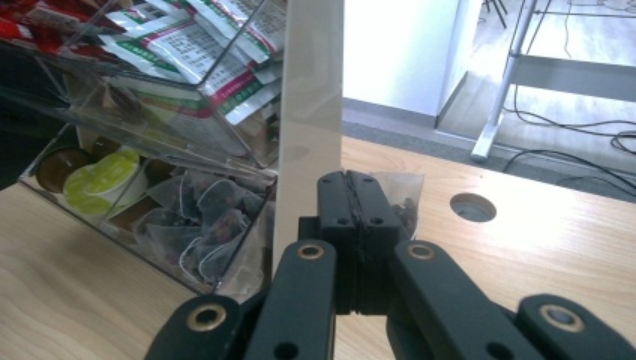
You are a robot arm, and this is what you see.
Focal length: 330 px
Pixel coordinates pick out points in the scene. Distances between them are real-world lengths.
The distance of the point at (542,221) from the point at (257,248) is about 309 millimetres.
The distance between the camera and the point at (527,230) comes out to 343 millimetres.
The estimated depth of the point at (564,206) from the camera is 370 millimetres.
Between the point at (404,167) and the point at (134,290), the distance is 341 millimetres.
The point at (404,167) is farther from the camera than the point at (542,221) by 88 millimetres.
